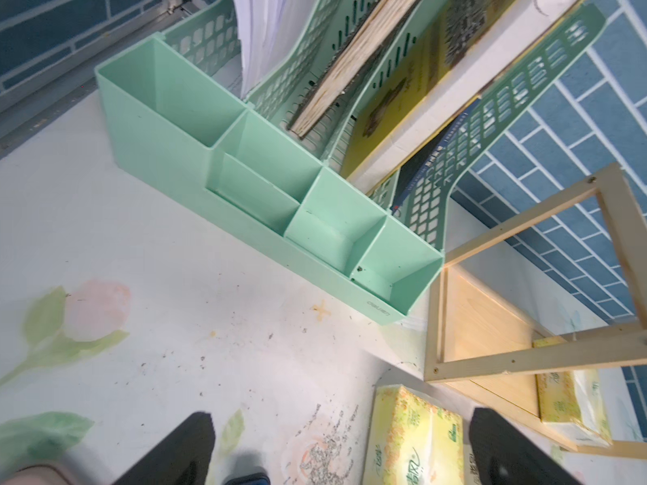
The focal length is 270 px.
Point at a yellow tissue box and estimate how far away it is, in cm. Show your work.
Pixel: (572, 411)
Opposite edges: (540, 414), (604, 406)
Span in the image = sqrt((604 - 540)^2 + (414 - 406)^2) = 64 px
Physical span: about 9.4 cm
Depth = focal length * physical span / span in the image = 270 * 9.4 / 64 = 39.7 cm
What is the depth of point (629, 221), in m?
0.231
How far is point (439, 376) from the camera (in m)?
0.326
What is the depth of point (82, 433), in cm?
18.1
